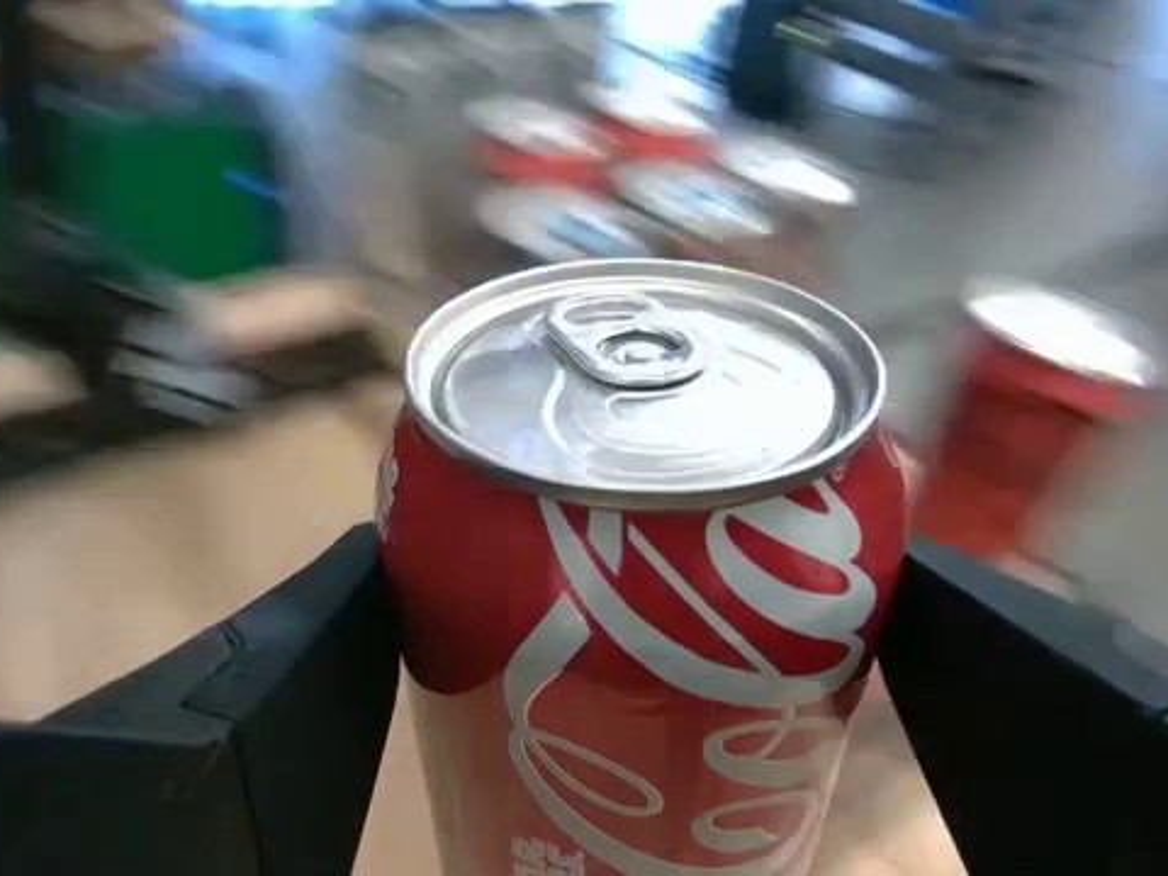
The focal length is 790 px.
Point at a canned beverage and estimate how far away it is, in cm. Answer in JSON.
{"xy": [636, 560], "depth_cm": 7.7}
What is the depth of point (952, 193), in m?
3.030
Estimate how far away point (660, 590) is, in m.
0.077
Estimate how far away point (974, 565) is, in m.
0.090
